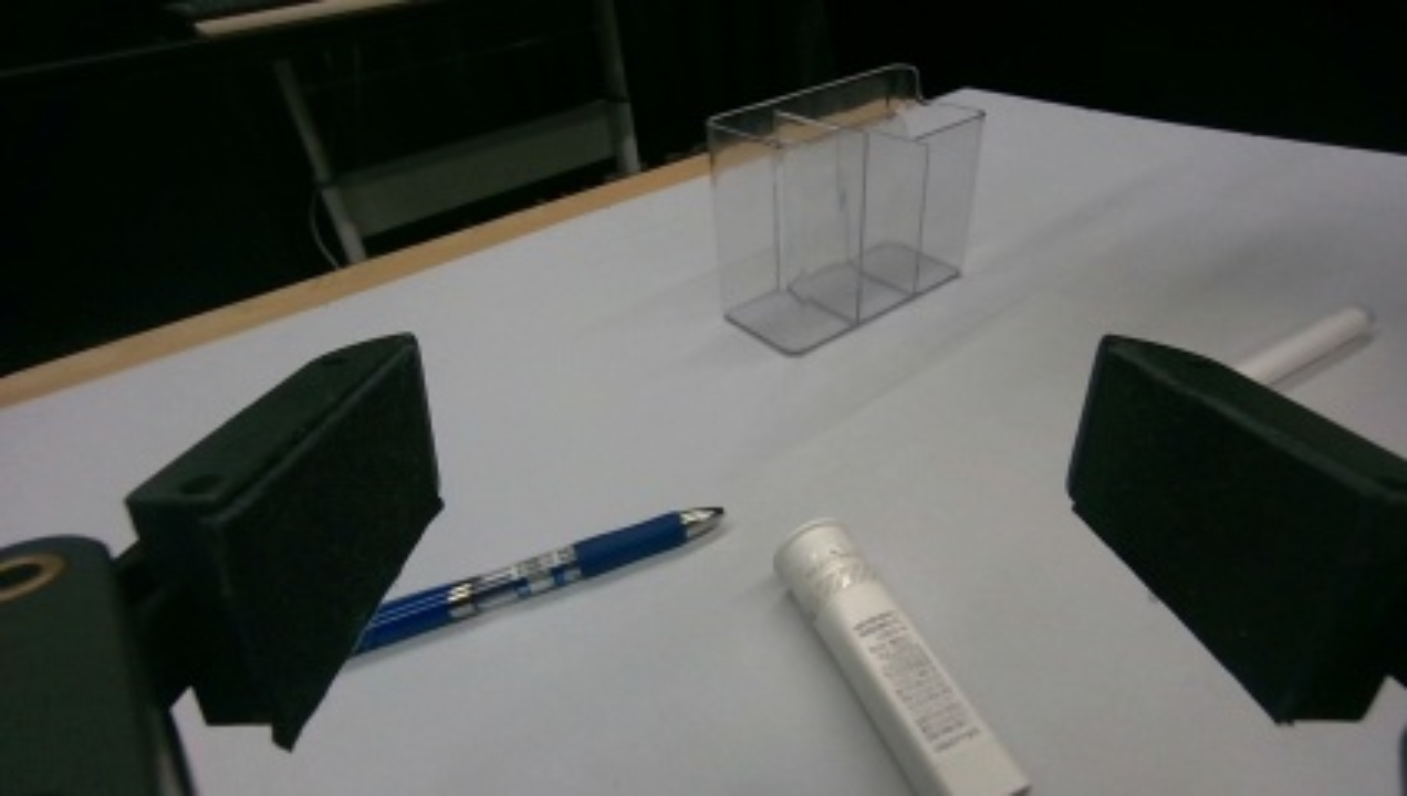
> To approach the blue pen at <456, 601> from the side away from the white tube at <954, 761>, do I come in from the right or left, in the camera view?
left
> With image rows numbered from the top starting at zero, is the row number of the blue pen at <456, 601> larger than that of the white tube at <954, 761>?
no
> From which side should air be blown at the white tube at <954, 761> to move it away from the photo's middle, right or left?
left
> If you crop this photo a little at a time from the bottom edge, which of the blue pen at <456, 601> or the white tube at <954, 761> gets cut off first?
the white tube
